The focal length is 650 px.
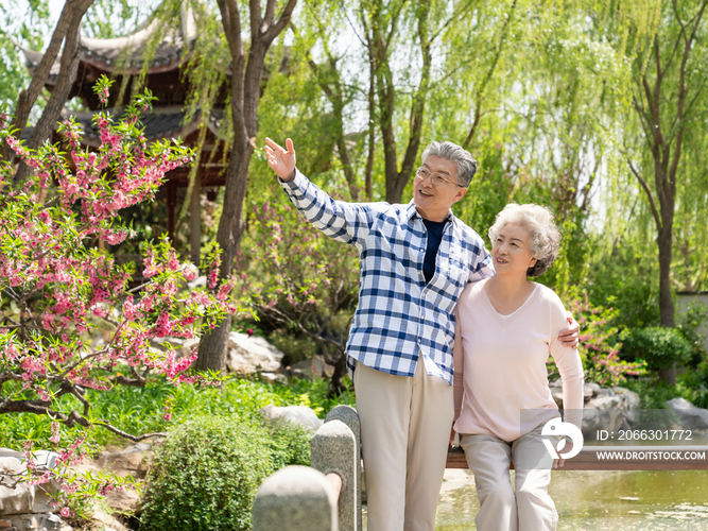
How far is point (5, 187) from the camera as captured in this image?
3279 mm

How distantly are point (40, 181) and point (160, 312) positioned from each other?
922 millimetres

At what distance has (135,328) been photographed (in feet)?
9.42

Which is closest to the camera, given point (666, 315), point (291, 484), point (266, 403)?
point (291, 484)

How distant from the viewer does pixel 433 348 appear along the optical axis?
2.02 meters

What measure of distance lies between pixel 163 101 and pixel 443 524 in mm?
8747

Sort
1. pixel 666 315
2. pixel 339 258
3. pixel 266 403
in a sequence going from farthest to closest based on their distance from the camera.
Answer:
pixel 666 315 > pixel 339 258 > pixel 266 403

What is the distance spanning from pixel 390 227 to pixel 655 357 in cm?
802

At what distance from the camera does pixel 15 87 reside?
16931mm

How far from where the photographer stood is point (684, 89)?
31.1 feet

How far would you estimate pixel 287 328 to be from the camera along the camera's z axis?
900cm

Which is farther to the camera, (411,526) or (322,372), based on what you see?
(322,372)

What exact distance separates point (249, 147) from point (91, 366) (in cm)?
271

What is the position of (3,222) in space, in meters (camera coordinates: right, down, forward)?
(-1.49, -0.18, 2.77)

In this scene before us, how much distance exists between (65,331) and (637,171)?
981 cm

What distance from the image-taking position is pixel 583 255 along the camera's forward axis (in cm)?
694

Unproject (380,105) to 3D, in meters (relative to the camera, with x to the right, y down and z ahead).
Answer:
(0.27, -1.64, 6.69)

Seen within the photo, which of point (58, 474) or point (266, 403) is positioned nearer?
point (58, 474)

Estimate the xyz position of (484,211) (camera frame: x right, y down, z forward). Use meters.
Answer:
(1.31, -0.54, 6.52)

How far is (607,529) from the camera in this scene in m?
3.45

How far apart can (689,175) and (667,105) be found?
120 cm

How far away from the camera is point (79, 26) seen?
3848 mm

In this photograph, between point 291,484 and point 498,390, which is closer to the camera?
point 291,484
